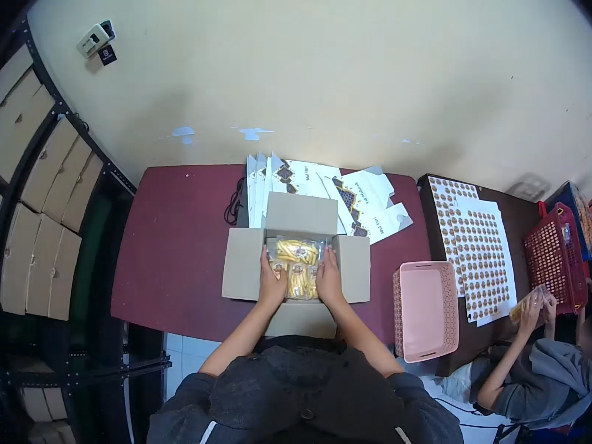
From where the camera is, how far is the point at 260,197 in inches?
29.67

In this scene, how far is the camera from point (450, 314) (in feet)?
1.974

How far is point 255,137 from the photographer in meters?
0.741

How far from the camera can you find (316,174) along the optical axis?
820 millimetres

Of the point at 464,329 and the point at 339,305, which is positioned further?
the point at 464,329

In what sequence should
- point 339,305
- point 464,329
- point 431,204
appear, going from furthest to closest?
1. point 431,204
2. point 464,329
3. point 339,305

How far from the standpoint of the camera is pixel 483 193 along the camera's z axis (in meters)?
0.838

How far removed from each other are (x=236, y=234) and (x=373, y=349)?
0.447m

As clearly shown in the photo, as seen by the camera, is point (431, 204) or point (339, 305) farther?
point (431, 204)

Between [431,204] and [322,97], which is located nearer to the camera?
[322,97]

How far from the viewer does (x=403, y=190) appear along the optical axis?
0.830 metres

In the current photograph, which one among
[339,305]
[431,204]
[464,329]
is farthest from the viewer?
[431,204]

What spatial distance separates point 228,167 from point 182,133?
0.852 ft

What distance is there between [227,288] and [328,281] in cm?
25.6

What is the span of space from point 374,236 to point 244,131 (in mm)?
572

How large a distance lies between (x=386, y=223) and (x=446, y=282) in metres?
0.320

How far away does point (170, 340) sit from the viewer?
118.2 cm

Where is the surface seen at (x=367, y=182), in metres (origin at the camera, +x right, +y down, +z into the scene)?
(0.272, -0.152, 0.822)

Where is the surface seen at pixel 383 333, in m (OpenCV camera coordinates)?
(0.273, 0.349, 0.612)

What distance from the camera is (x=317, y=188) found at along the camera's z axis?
0.787 meters

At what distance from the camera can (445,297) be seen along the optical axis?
0.646 metres

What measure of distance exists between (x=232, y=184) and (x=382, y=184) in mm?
595

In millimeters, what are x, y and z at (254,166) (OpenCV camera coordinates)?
(-153, -204, 807)
